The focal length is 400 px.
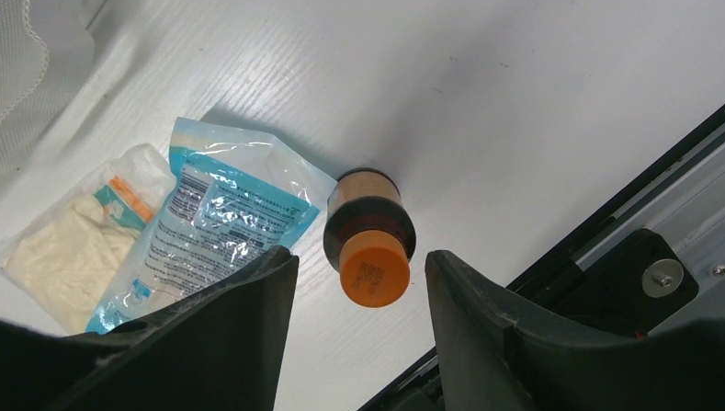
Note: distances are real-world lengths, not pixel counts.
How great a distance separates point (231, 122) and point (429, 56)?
0.399 ft

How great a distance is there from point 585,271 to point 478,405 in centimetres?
22.7

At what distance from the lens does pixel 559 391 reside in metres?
0.054

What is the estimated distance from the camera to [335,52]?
22.5cm

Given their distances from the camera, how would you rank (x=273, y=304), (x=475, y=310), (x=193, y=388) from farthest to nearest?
(x=273, y=304)
(x=475, y=310)
(x=193, y=388)

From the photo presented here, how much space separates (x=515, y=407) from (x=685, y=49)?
0.270m

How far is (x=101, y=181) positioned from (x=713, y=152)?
0.387 metres

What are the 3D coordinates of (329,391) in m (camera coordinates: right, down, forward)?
(-0.025, 0.141, 0.300)

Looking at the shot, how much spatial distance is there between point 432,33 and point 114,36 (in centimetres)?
17.5

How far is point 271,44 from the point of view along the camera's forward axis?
0.729 feet

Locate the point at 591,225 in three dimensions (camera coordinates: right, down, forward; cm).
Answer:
(15.6, 1.4, 26.7)

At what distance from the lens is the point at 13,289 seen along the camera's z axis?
261 millimetres

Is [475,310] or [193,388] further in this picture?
[475,310]

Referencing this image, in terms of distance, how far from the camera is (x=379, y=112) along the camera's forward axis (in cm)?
23.7

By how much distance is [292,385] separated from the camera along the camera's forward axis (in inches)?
11.67

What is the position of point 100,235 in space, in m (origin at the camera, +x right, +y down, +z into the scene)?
(-0.162, 0.019, 0.245)

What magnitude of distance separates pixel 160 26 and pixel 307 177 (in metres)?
0.114

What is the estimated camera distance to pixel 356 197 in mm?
191

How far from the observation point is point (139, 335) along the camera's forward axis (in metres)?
0.066

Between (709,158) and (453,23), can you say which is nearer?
(453,23)

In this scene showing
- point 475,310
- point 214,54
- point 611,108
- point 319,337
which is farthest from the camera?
point 319,337

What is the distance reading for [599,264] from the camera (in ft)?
0.885

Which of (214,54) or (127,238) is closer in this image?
(214,54)
